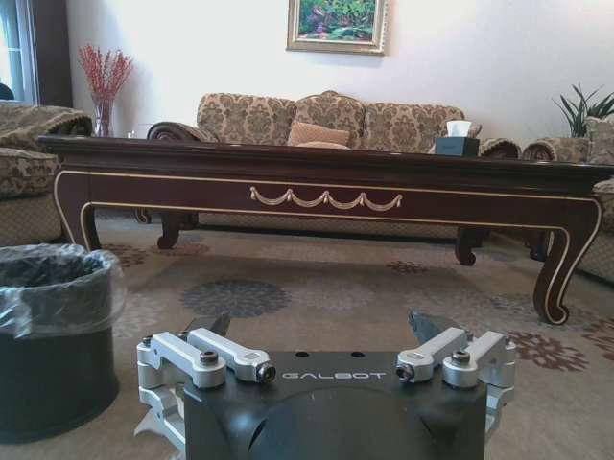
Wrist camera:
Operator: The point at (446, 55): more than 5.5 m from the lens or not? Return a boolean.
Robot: false
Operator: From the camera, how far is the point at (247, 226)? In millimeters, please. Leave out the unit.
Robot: 2377
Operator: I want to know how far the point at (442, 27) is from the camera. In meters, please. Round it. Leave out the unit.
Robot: 2.96
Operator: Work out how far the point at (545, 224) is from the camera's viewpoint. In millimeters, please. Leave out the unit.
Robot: 1134
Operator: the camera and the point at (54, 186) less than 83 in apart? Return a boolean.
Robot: true
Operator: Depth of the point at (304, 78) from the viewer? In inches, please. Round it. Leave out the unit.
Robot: 121
